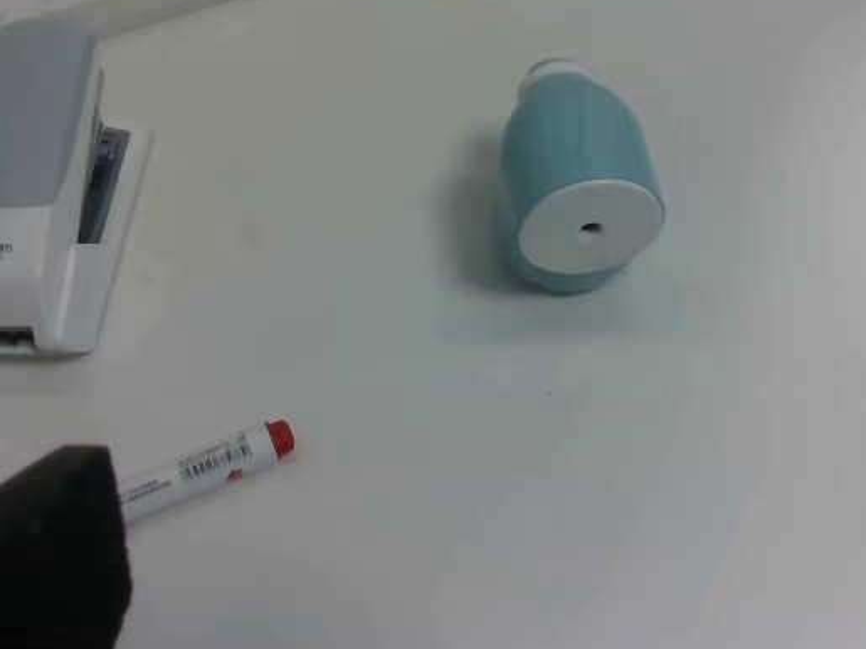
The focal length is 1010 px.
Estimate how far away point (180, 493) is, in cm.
38.5
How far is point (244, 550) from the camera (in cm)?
38.4
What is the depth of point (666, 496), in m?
0.401
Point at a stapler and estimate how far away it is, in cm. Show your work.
Location: (69, 167)
Edge pixels: (75, 26), (75, 353)
Span in the image = 353 − 26 = 327 px
Real span ≈ 13.9 cm
Distance = focal length × real span ÷ span in the image = 1010 × 13.9 ÷ 327 = 42.9 cm
